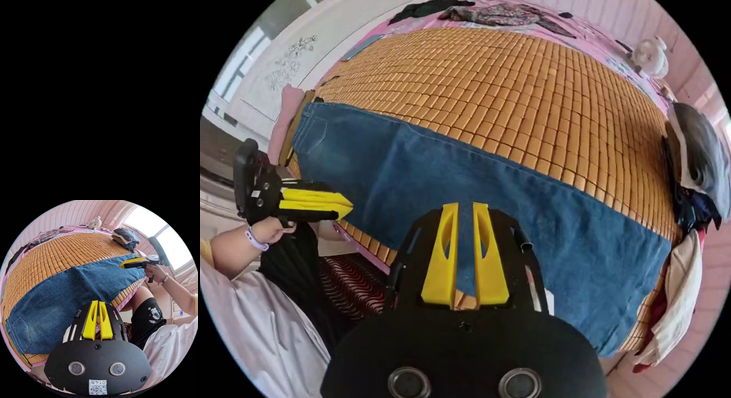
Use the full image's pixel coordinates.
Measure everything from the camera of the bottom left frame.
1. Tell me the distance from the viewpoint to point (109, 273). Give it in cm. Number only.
25.4
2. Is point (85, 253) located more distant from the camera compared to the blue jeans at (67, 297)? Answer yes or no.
yes
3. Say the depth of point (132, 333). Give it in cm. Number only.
24.8
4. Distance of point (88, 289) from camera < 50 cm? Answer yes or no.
yes
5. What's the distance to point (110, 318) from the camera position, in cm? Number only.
8.3
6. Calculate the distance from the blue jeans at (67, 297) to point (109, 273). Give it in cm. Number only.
20.7
